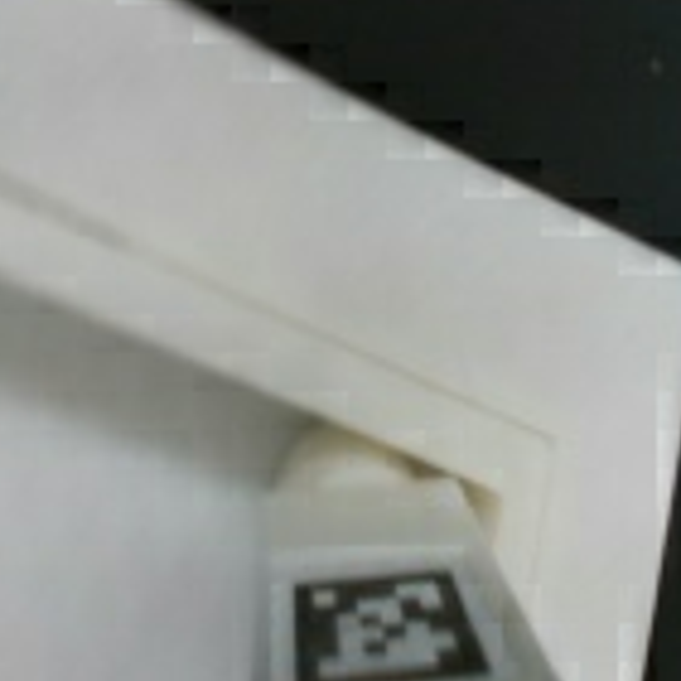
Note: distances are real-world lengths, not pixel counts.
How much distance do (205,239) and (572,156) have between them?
73 millimetres

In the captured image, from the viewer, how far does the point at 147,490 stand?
0.463ft

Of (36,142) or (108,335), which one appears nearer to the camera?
(36,142)

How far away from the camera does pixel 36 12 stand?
0.364 feet

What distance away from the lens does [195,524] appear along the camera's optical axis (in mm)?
142

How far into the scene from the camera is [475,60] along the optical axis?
0.473ft

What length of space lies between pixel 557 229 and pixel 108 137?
67mm

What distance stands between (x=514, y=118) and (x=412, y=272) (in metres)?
0.041

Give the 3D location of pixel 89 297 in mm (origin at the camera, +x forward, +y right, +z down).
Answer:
(113, -37, -4)

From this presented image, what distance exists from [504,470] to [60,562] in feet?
0.266

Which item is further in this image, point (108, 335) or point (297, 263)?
point (108, 335)

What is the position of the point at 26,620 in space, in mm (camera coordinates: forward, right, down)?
(141, -58, 29)

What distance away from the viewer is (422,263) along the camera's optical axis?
0.380ft

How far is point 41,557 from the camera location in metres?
0.141

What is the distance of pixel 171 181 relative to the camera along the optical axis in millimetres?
113

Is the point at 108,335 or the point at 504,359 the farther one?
the point at 108,335

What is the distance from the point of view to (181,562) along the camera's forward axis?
5.60 inches

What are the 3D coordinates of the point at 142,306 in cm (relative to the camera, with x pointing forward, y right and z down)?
(11.4, -2.9, -0.3)

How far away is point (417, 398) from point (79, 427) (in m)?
0.064

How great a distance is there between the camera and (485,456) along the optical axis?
118 mm
